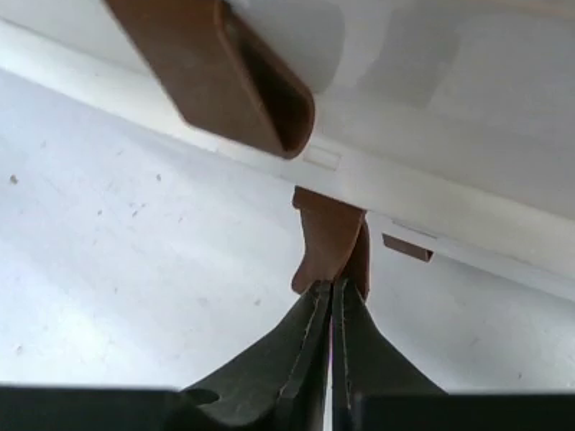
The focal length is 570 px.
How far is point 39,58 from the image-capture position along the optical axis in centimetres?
15.1

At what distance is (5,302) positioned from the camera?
35.8 cm

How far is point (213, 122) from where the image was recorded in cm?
10.5

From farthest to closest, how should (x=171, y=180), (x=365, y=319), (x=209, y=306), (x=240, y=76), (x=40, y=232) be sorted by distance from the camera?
(x=40, y=232) > (x=171, y=180) > (x=209, y=306) > (x=365, y=319) > (x=240, y=76)

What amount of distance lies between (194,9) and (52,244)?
0.303 m

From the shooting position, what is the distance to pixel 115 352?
321mm

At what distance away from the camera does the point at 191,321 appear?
1.004ft

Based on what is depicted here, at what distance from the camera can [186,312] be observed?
1.011 feet

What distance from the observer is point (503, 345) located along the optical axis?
0.241 m

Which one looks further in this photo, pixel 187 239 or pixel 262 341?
pixel 187 239

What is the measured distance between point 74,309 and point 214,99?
0.899ft

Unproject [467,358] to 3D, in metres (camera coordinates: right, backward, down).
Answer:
(0.082, -0.247, 0.065)

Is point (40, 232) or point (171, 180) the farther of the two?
point (40, 232)

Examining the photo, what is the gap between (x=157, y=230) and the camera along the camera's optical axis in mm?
325

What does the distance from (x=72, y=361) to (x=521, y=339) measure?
0.802ft

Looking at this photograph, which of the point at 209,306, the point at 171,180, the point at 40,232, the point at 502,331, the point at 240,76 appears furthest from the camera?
the point at 40,232

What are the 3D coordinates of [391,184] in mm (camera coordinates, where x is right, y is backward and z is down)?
(21, -113, -6)

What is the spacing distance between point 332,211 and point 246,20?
2.44 inches

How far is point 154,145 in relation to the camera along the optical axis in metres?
0.337

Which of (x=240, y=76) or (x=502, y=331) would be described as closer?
(x=240, y=76)

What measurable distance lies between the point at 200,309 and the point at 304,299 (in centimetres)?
18.6

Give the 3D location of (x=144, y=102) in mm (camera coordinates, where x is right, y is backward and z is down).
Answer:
(-33, -136, -26)

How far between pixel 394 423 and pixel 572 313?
0.235 meters
